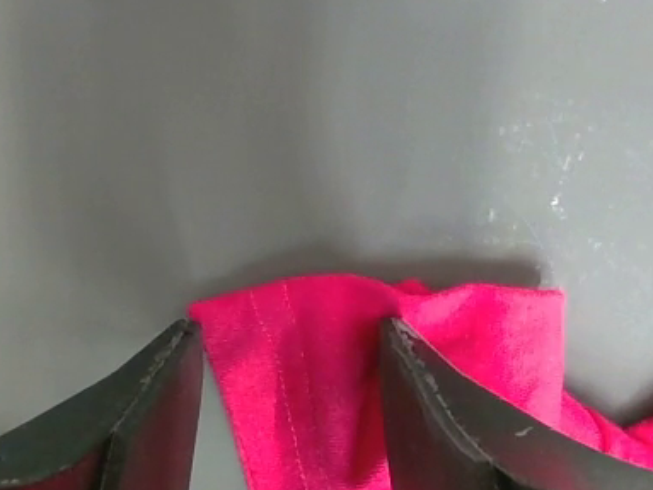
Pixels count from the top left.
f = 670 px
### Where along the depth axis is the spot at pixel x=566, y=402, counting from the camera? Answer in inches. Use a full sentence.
Looking through the camera, the spot at pixel x=566, y=402 is about 6.2 in away.

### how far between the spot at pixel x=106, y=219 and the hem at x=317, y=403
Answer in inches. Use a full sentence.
The Euclidean distance from the spot at pixel x=106, y=219 to the hem at x=317, y=403 measures 2.4 in.

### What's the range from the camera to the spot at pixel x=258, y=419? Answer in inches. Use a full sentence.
The camera sees the spot at pixel x=258, y=419 at a depth of 5.9 in.

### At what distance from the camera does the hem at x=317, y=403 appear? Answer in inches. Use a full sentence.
Looking through the camera, the hem at x=317, y=403 is about 5.8 in away.

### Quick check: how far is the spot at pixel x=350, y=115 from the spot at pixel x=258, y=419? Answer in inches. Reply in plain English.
Straight-line distance, the spot at pixel x=350, y=115 to the spot at pixel x=258, y=419: 2.8 in.

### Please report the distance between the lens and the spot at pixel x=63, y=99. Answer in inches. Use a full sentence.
The photo places the spot at pixel x=63, y=99 at a depth of 5.1 in.

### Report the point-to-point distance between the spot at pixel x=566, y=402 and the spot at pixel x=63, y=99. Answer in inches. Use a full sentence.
Between the spot at pixel x=566, y=402 and the spot at pixel x=63, y=99, the distance is 5.1 in.

